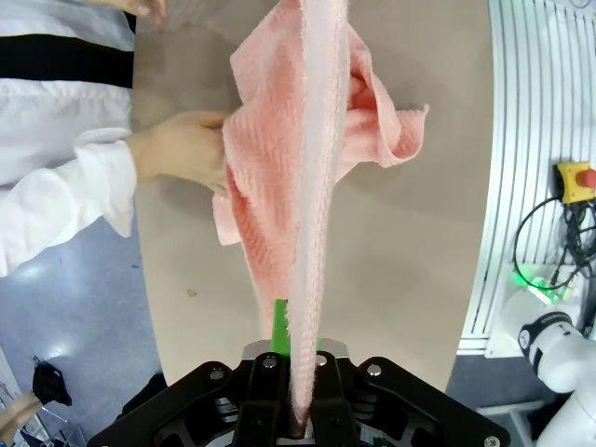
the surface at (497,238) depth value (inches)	24.4
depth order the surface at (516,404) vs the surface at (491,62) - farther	surface at (516,404)
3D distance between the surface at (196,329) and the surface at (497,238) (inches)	25.1
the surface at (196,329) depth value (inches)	24.3
